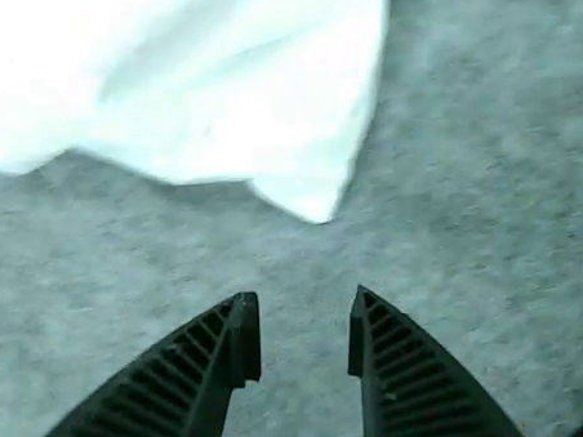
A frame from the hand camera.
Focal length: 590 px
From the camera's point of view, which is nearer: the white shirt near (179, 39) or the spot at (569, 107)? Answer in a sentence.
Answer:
The white shirt near (179, 39) and the spot at (569, 107) differ in depth, and the closer of them is the white shirt near (179, 39).
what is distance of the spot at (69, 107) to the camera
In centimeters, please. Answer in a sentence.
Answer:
The z-distance from the camera to the spot at (69, 107) is 12.7 cm.
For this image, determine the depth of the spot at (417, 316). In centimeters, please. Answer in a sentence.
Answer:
The camera sees the spot at (417, 316) at a depth of 20.2 cm.
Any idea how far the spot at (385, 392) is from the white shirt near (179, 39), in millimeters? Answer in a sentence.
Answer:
The segment joining the spot at (385, 392) and the white shirt near (179, 39) has a length of 88 mm.
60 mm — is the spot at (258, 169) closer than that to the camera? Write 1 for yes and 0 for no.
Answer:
0
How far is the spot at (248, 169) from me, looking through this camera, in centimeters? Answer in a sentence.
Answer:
In this image, the depth of the spot at (248, 169) is roughly 14.9 cm.
